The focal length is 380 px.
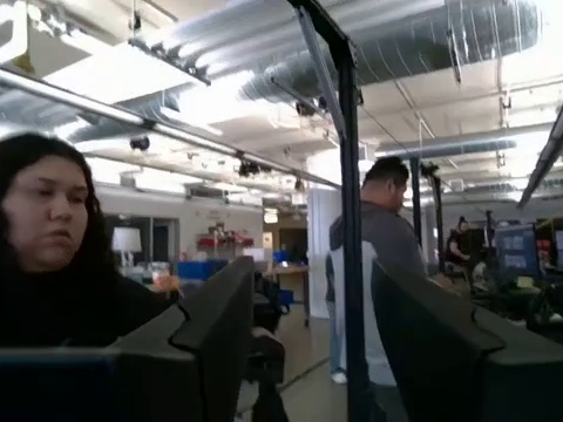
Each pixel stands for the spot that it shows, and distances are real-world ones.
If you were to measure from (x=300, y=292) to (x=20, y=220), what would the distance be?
5.67 m

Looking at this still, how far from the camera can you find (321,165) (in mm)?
5426

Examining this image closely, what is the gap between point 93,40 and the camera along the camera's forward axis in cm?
292.4

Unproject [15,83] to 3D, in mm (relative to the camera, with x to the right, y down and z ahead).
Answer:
(-1534, -734, 2169)

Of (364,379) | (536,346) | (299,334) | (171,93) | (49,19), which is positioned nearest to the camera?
(536,346)

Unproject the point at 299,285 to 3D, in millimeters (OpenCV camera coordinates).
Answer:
(289, 1183, 6078)

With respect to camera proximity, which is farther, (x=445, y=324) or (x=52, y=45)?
(x=52, y=45)

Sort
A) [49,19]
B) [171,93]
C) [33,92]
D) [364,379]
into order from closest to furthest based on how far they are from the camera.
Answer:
[364,379], [33,92], [49,19], [171,93]

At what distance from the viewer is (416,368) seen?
8.0 cm

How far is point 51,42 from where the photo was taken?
2.80 metres

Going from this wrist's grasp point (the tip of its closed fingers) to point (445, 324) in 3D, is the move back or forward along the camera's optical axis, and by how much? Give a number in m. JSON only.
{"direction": "back", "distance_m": 0.040}

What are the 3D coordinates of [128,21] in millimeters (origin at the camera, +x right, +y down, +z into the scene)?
(-1167, -1445, 2870)

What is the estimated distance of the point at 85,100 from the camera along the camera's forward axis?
2527mm

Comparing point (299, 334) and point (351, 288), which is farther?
point (299, 334)

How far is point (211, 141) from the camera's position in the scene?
3.73 meters

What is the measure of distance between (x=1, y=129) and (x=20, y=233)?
417.1 cm

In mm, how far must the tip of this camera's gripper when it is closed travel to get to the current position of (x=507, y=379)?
60

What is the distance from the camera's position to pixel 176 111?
11.634 feet

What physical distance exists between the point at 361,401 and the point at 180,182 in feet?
16.04

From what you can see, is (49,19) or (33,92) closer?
(33,92)

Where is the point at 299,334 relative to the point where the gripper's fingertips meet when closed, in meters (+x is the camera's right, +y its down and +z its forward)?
(0.237, 1.665, 5.084)

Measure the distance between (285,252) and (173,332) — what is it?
5772 mm

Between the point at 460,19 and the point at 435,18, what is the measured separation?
0.14 meters

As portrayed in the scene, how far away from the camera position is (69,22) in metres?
2.79

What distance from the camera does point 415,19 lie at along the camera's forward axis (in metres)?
2.32

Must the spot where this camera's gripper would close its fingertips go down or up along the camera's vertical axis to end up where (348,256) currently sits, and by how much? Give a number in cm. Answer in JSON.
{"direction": "down", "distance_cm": 8.5}

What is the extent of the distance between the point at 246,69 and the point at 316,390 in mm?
2849
